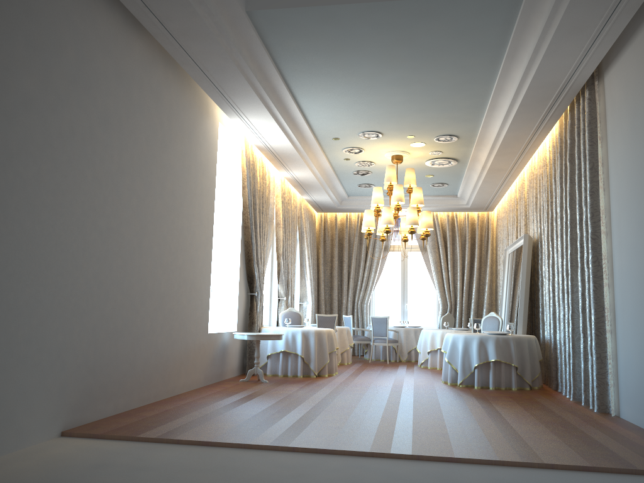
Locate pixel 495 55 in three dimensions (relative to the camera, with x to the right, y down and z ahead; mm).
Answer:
(2148, -2304, 6914)

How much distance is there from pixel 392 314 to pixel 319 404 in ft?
52.1

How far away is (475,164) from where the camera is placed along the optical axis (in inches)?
455

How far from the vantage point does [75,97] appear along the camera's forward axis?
5088mm

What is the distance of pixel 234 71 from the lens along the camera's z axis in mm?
6946

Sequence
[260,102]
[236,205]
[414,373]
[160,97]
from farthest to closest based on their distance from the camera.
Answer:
[414,373]
[236,205]
[260,102]
[160,97]

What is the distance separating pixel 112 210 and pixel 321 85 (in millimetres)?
3622

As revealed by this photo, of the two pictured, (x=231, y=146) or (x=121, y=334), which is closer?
(x=121, y=334)

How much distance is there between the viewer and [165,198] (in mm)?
6903

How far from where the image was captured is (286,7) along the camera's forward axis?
5966 millimetres

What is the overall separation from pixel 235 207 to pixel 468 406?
5277 millimetres

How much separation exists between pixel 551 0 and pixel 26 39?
4.78 metres

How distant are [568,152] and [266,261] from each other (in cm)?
582

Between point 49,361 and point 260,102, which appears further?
point 260,102

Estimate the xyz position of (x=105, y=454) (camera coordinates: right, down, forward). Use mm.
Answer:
(-1676, 1647, 4315)

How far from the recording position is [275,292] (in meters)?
12.6

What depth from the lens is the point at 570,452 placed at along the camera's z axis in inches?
181

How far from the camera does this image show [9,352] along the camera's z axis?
4268 millimetres

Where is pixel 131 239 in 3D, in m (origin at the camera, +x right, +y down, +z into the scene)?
(-2.08, -0.02, 6.10)

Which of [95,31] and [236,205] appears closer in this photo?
[95,31]

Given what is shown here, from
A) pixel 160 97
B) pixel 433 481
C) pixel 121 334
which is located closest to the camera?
pixel 433 481

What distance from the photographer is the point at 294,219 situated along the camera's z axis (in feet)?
44.2

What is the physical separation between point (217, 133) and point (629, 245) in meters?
5.90
